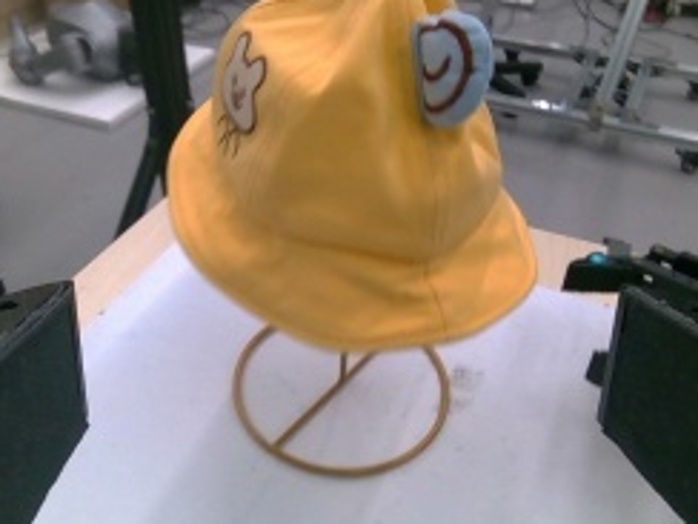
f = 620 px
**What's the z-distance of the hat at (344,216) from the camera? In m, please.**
0.26

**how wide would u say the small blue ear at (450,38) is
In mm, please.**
29

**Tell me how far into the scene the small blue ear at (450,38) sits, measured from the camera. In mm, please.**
232

